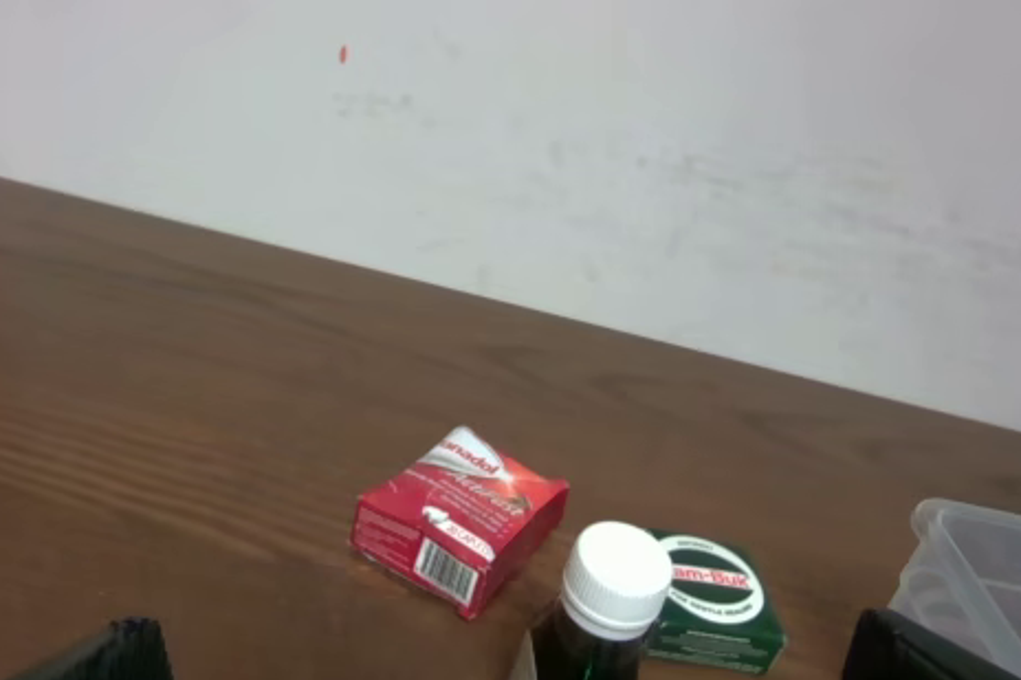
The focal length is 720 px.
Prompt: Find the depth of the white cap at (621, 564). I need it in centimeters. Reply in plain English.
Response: The camera sees the white cap at (621, 564) at a depth of 20.4 cm.

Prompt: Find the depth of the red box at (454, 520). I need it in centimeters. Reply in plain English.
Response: The camera sees the red box at (454, 520) at a depth of 31.8 cm.

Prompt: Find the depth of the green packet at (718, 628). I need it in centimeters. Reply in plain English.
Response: The camera sees the green packet at (718, 628) at a depth of 31.4 cm.

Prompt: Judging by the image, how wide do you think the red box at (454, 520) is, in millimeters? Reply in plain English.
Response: To fit around the red box at (454, 520), the fingers should spread 73 mm.

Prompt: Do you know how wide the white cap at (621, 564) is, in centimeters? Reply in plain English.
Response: For the white cap at (621, 564), the width is 2.8 cm.

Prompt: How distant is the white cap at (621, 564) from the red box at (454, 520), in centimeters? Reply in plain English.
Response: A straight line from the red box at (454, 520) to the white cap at (621, 564) would be 12.6 cm long.

